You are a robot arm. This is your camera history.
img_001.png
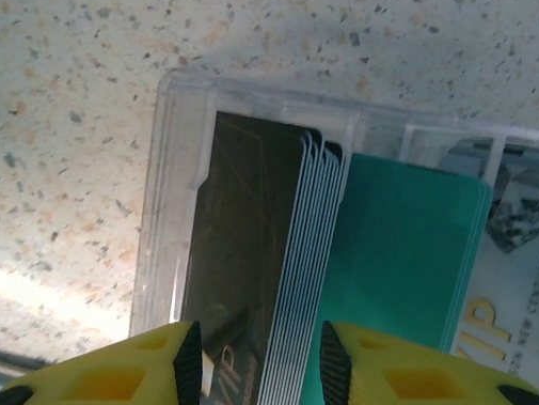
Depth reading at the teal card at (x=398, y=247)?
About 107 millimetres

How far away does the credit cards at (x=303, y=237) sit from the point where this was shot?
About 96 millimetres

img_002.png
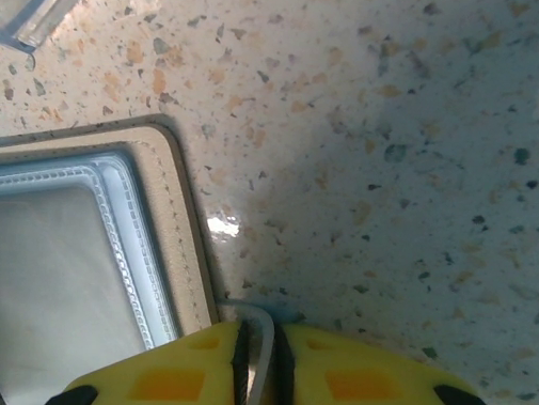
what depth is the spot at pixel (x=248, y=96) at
About 73 millimetres

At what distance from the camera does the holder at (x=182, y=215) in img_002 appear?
About 84 millimetres

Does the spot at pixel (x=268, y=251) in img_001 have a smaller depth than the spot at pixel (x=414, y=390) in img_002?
No

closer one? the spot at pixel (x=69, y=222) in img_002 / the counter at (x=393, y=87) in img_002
The counter at (x=393, y=87) in img_002

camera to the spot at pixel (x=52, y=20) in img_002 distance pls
About 80 millimetres

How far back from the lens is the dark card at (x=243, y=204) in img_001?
About 105 millimetres

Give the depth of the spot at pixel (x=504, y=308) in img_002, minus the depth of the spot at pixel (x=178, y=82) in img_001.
-65 millimetres

